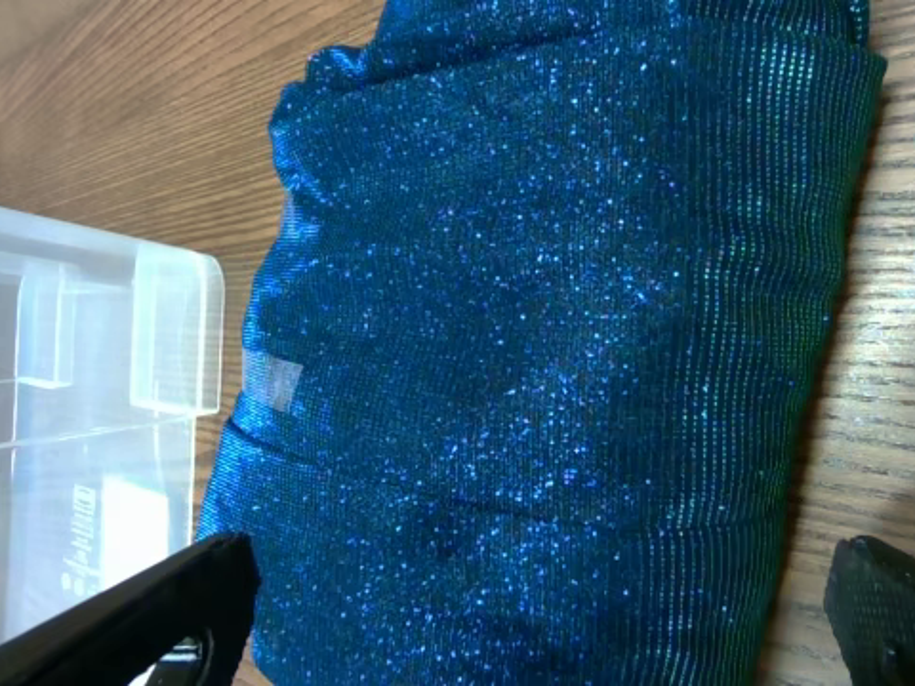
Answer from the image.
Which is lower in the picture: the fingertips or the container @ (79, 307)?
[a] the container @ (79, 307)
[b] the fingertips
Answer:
[b]
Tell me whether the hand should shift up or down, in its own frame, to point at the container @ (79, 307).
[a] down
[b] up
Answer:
[a]
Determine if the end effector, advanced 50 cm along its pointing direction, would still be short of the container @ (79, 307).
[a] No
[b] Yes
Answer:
[a]
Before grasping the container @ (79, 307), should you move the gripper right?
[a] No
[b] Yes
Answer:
[a]
